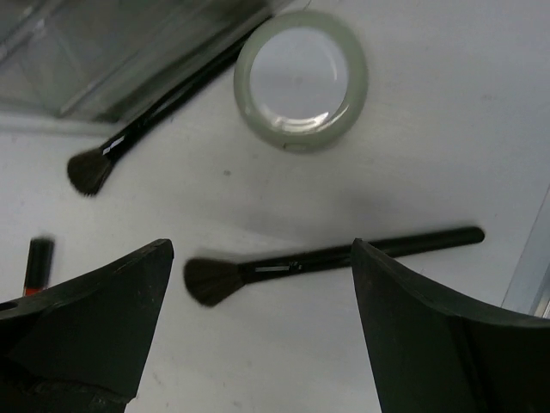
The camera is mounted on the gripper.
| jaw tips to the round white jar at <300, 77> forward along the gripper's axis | 8.8 cm |
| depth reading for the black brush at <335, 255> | 21.5 cm |
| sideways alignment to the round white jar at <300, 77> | Right: 1.9 cm |
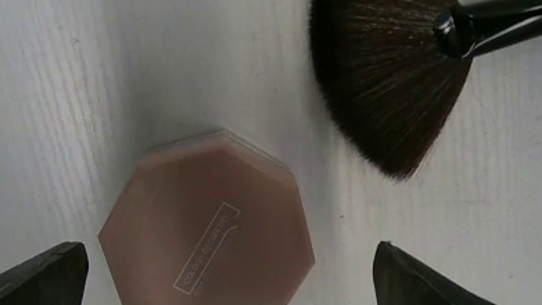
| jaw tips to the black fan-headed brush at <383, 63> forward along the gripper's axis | 5.9 cm |
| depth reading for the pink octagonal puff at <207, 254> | 16.9 cm |
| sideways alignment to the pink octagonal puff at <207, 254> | Left: 0.7 cm |
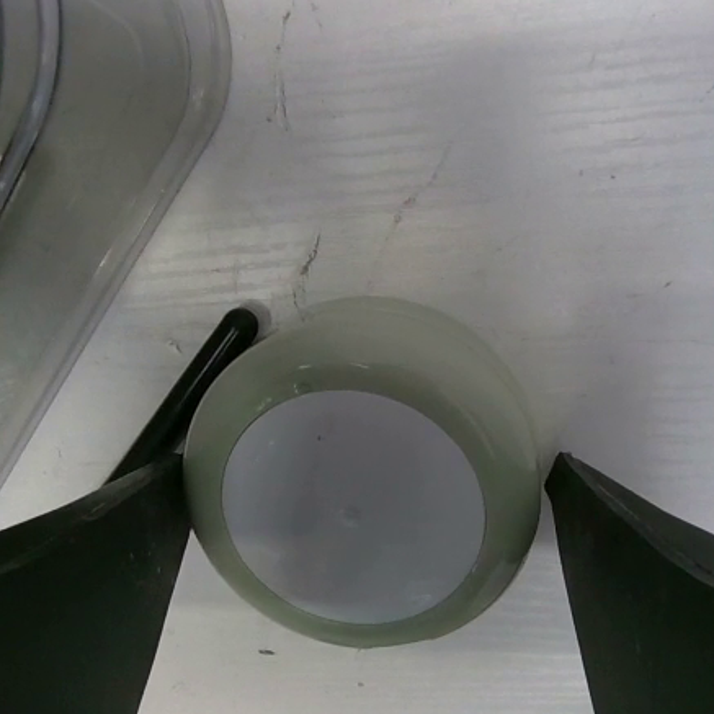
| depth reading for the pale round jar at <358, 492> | 12.7 cm |
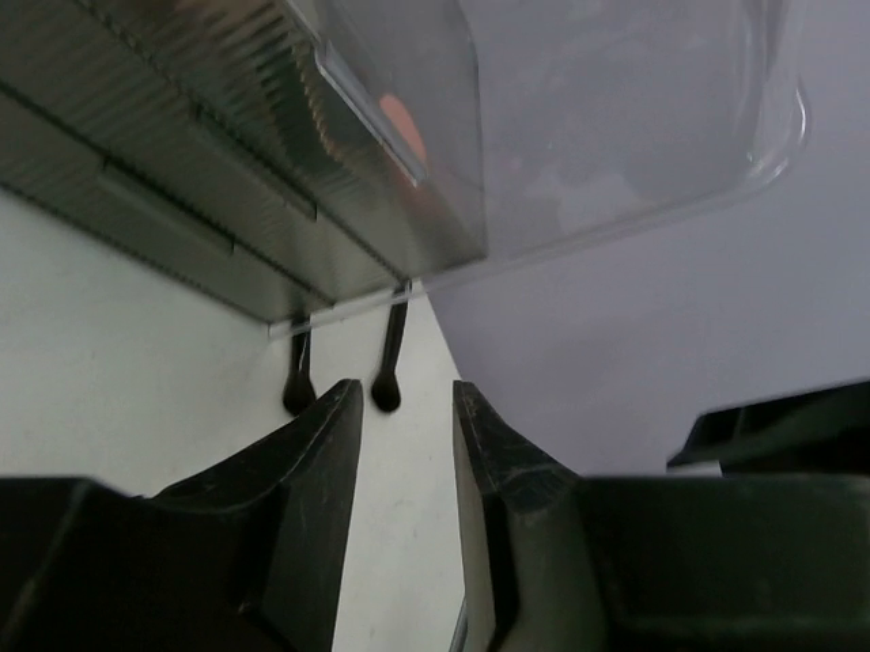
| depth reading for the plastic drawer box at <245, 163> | 21.6 cm |
